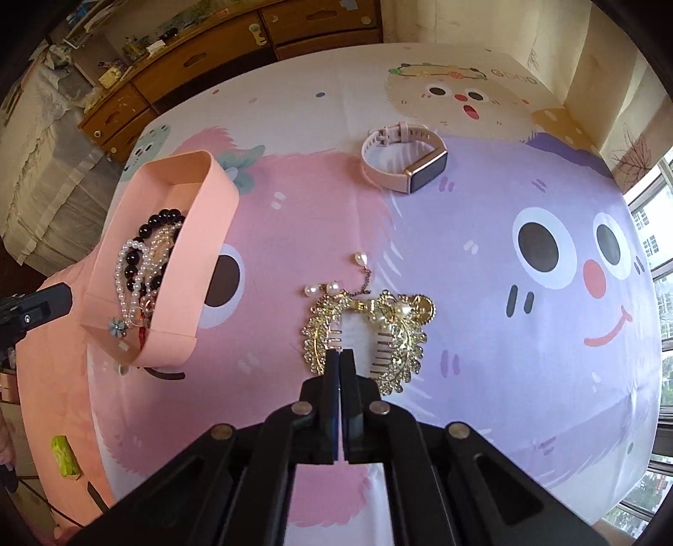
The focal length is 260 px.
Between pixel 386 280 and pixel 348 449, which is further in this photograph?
pixel 386 280

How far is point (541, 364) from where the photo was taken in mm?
128

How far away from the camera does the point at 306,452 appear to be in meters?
0.068

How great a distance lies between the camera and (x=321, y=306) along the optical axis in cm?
16.4

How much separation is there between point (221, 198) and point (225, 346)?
0.112m

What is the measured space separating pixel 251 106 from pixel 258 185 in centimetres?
14.3

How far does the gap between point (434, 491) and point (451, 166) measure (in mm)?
208

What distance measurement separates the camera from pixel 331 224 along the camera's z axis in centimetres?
17.8

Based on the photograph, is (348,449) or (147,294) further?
(147,294)

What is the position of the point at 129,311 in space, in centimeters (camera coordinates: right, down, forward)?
(-18.6, 2.0, 17.4)

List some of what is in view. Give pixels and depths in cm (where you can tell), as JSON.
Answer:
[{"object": "pink smartwatch", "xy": [404, 158], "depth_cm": 18.3}, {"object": "black bead bracelet", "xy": [132, 258]}, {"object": "pink box", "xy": [198, 269], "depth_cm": 16.8}, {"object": "gold hair comb", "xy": [366, 332], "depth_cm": 15.6}, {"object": "tablecloth", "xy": [484, 315], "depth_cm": 14.5}, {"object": "desk", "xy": [484, 378], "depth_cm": 13.5}]

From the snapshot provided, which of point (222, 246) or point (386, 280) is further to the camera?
point (222, 246)

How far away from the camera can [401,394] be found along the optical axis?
0.143 m

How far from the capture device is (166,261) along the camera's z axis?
18.7cm

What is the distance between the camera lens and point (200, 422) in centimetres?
15.8

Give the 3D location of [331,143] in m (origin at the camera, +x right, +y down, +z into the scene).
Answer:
(-0.005, -0.127, 0.199)

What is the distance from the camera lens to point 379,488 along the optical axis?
0.128m

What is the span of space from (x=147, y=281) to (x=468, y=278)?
0.250 metres
